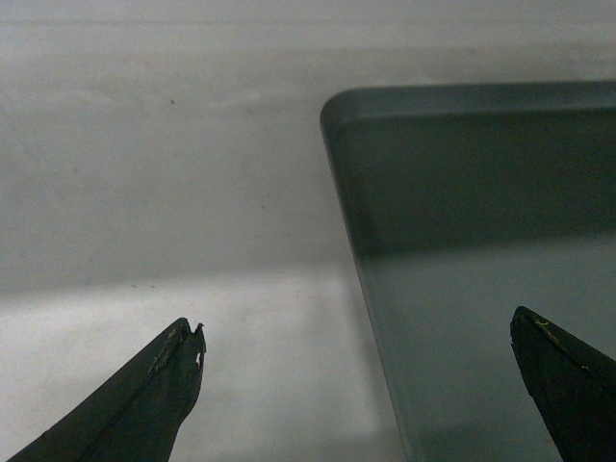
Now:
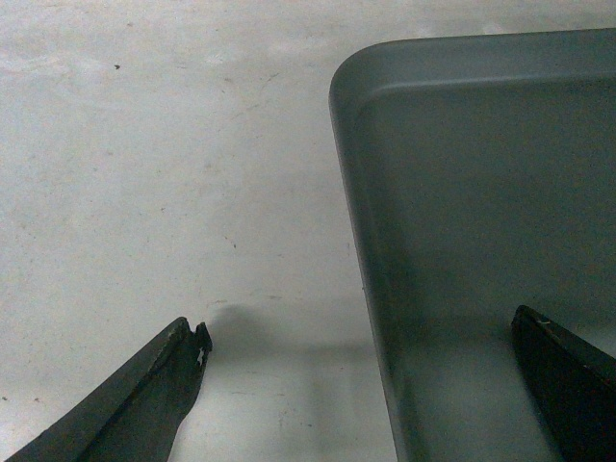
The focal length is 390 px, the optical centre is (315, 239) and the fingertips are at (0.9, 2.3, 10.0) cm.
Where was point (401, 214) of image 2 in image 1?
[367, 190]
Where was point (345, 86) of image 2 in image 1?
[329, 115]
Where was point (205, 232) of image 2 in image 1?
[244, 200]
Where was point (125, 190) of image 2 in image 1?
[189, 176]
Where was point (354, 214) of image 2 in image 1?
[337, 188]
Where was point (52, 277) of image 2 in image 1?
[151, 226]
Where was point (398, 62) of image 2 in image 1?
[363, 101]
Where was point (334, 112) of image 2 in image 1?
[324, 130]
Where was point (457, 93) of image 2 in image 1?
[403, 121]
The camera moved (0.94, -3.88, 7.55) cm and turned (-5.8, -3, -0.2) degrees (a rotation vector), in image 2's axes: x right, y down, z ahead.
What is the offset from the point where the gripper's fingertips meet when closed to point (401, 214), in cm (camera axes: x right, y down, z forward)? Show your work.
Match in image 1: (367, 190)
Lens distortion: small
Without the rotation = (367, 190) rotated by (5.8, 3, 0.2) degrees = (389, 149)
Parallax in y = 149 - 214 = -65 px
Pixels from centre = 149 - 239 = -90 px
Depth = (focal length × move down - pixels from centre × move ahead) / parallax = (390 × (-3.88) - (-90) × 7.55) / (-65) = (-1513.2 - (-679.5)) / (-65) = -833.7 / (-65) = 12.8 cm
Right of the camera = (x - centre x) × depth / focal length = (401 - 315) × 12.8 / 390 = 2.8 cm
Down from the camera = (y - centre y) × depth / focal length = (214 - 239) × 12.8 / 390 = -0.8 cm
From the fingertips = (right, down, depth) - fingertips = (2.8, -0.8, 12.8) - (0.9, 2.3, 10.0) = (1.9, -3.1, 2.8) cm
Between the fingers? no
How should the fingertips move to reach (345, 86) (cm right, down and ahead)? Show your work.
Match in image 1: (329, 115)
Lens distortion: small
Without the rotation = (329, 115) rotated by (5.8, 3, 0.2) degrees = (351, 69)
Parallax in y = 69 - 86 = -17 px
Pixels from centre = 69 - 239 = -170 px
Depth = (focal length × move down - pixels from centre × move ahead) / parallax = (390 × (-3.88) - (-170) × 7.55) / (-17) = (-1513.2 - (-1283.5)) / (-17) = -229.7 / (-17) = 13.5 cm
Right of the camera = (x - centre x) × depth / focal length = (345 - 315) × 13.5 / 390 = 1.0 cm
Down from the camera = (y - centre y) × depth / focal length = (86 - 239) × 13.5 / 390 = -5.3 cm
From the fingertips = (right, down, depth) - fingertips = (1.0, -5.3, 13.5) - (0.9, 2.3, 10.0) = (0.1, -7.6, 3.5) cm
Between the fingers? no
